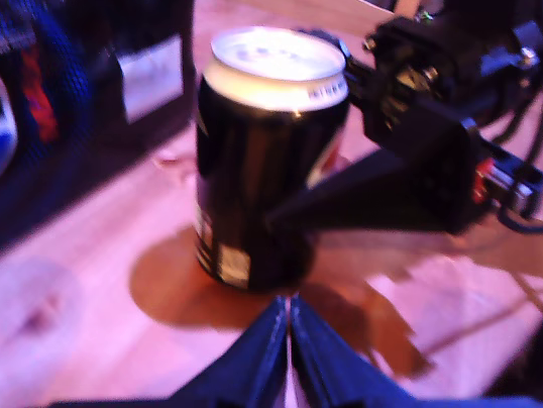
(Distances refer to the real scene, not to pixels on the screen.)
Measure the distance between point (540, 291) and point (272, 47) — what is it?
0.213 m

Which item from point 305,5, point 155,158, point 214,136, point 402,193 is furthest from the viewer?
point 305,5

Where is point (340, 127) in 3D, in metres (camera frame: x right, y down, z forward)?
(0.028, -0.031, 0.185)

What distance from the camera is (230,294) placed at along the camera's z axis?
9.06 inches

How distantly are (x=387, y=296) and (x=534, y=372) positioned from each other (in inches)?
3.03

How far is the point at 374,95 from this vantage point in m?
0.221

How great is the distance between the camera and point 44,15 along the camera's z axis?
0.683 feet

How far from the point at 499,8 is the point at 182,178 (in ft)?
0.658

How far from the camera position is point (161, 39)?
11.19 inches

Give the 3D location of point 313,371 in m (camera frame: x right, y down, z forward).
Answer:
(0.008, 0.033, 0.090)

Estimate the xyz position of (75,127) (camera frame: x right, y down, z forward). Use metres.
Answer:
(-0.101, -0.039, 0.238)

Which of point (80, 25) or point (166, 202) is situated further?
point (166, 202)

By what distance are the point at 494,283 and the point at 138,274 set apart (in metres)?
0.203

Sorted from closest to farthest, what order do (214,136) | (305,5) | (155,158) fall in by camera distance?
(214,136) < (155,158) < (305,5)

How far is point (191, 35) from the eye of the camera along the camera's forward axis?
31.6cm

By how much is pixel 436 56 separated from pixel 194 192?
161 mm

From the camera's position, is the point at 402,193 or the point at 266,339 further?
the point at 402,193

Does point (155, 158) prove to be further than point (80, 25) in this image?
Yes

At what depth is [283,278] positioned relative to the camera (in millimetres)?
228

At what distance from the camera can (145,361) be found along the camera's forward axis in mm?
193

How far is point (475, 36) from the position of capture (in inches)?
8.48

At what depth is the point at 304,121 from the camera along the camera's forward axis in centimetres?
16.9

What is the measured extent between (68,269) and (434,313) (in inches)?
7.46
